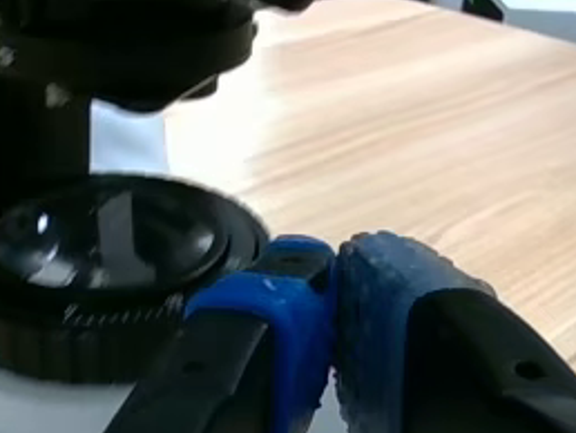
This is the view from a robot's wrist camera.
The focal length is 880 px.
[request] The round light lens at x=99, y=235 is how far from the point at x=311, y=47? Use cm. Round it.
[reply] I'd say 47 cm.
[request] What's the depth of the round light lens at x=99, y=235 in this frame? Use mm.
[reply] Around 166 mm.
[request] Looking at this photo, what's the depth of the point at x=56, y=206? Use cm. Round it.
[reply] That's 18 cm.
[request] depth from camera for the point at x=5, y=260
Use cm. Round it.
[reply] That's 16 cm.
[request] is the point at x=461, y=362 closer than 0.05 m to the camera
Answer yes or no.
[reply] No
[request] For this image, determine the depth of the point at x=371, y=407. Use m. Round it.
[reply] 0.12 m from the camera.
